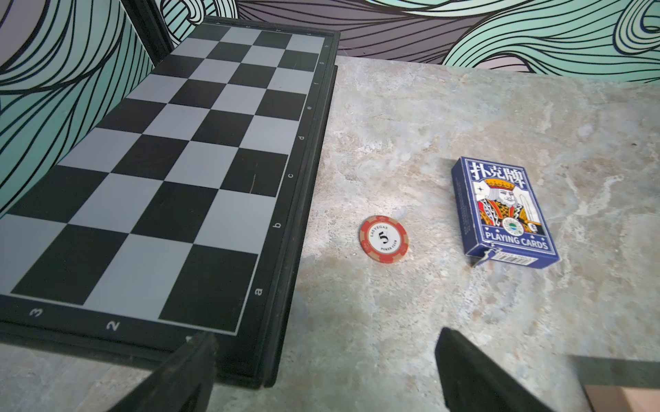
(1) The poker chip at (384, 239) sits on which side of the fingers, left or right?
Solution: right
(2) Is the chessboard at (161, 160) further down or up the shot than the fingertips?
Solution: up
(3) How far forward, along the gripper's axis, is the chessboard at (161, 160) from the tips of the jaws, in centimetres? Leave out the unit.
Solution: 10.7
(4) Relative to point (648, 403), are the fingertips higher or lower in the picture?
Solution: higher
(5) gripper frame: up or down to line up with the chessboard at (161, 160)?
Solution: up
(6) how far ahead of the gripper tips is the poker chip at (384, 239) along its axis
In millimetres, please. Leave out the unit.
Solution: 95
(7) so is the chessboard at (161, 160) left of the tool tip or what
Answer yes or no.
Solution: yes
